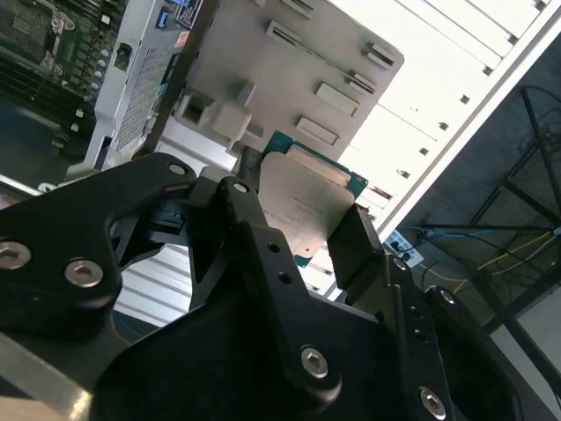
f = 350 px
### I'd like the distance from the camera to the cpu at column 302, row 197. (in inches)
5.6in

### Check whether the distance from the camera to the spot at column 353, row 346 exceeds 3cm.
yes

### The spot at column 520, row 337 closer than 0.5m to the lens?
no

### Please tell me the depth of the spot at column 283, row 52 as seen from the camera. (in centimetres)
40.6cm

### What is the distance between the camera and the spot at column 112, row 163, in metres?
0.340m

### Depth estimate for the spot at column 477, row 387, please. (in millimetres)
91mm

